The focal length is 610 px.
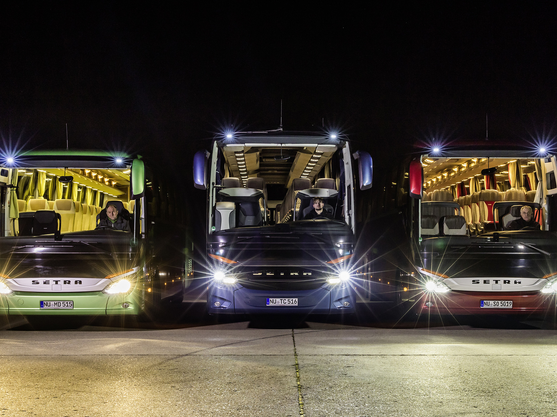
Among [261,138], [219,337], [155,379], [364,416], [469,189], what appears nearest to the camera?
[364,416]

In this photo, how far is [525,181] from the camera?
1063 centimetres

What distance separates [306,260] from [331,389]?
12.8ft

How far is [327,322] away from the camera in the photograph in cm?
1058

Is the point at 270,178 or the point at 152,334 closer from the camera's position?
the point at 152,334

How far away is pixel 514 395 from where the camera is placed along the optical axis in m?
4.96

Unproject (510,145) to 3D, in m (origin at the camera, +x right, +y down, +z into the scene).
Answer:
(3.63, -0.99, 9.62)

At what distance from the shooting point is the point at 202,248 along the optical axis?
11.1 meters

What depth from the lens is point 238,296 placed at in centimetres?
897

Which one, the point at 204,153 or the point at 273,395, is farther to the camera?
the point at 204,153

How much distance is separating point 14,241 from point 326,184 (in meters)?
5.01

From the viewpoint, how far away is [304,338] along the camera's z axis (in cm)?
811

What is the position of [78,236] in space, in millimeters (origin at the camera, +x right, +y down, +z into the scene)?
(-2920, 404, 8964)

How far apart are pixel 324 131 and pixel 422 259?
2.61 m

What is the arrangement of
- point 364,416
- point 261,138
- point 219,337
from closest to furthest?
point 364,416, point 219,337, point 261,138

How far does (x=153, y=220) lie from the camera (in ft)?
32.1

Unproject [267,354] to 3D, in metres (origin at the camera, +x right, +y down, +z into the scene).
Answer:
(-0.13, 1.63, 6.84)

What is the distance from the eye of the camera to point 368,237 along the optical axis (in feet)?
39.6

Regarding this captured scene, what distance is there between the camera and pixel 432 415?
174 inches

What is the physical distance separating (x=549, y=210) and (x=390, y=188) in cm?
264

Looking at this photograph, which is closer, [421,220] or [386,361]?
[386,361]

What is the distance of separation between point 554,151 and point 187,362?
6714 millimetres

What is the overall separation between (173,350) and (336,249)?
3.07 metres
